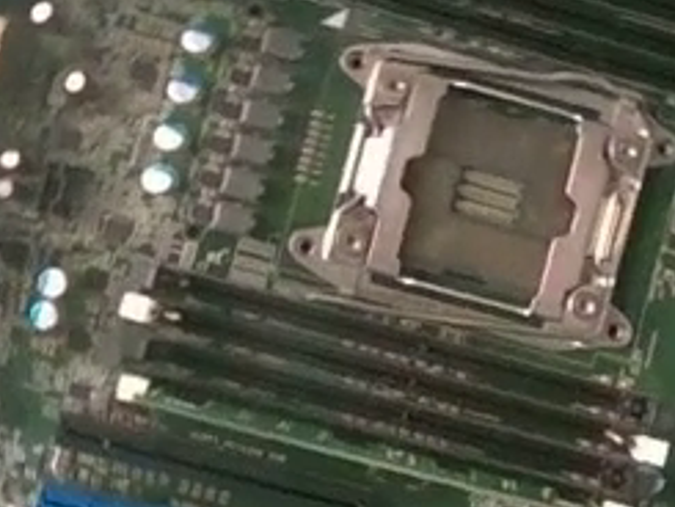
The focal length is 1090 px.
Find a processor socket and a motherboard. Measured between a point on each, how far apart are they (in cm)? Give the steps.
Processor socket: at (491, 174), depth: about 32.2 cm
Motherboard: at (425, 199), depth: about 32.0 cm
Offset in the image plane: about 2.1 cm
Depth offset = 32.2 - 32.0 = 0.2 cm
Straight-line distance = sqrt(offset in the image plane^2 + depth offset^2) = sqrt(2.1^2 + 0.2^2) = 2.1 cm
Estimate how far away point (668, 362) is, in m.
0.325
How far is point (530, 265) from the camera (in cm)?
32.1
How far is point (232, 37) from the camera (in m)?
0.320
